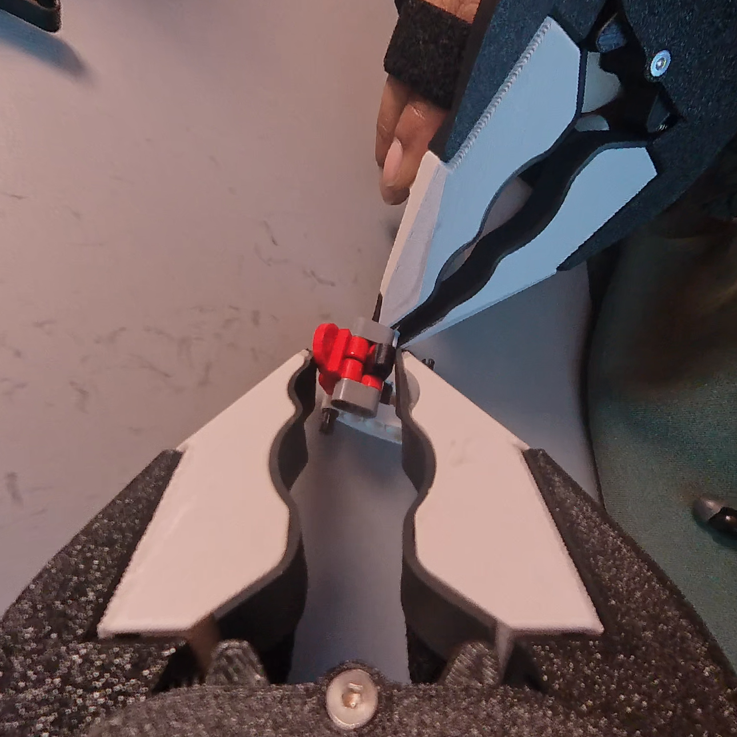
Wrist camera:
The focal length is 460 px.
The distance from the camera to pixel column 209, row 462 is 0.091 m.
Seen from the camera, pixel column 300, row 23 lies further off than pixel column 253, row 265 by about 0.049 m.
Checking pixel column 57, row 504 against pixel column 500, row 234, the farther from the camera turns out to be pixel column 500, row 234.
Pixel column 463, row 583 sits 0.067 m from the camera.
The camera is separated from pixel column 366, row 43 by 0.238 m.
